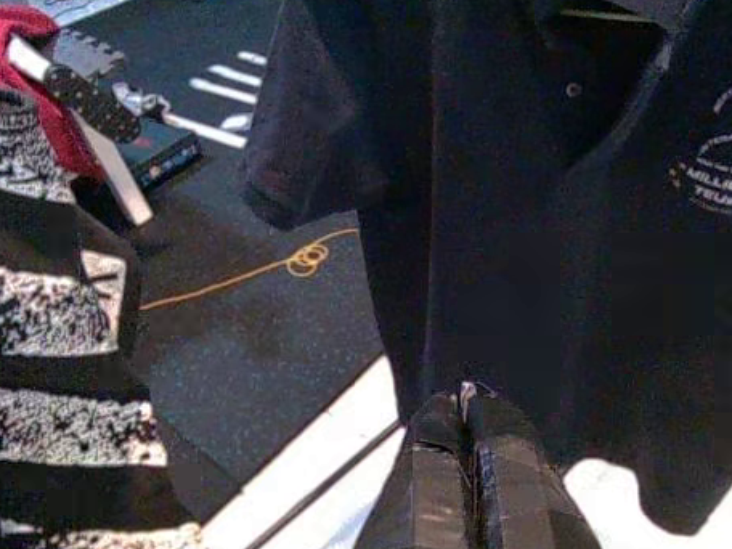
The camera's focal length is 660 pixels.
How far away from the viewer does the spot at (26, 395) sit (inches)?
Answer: It's roughly 11.7 inches from the lens.
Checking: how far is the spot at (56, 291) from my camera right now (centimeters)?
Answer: It's 29.7 centimeters away.
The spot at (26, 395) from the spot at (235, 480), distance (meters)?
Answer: Roughly 0.721 meters in a straight line.
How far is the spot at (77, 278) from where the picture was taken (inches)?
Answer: 12.3 inches.
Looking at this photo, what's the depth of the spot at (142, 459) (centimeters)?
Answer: It's 35.0 centimeters away.
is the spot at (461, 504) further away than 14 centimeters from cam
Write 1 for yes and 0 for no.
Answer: 0
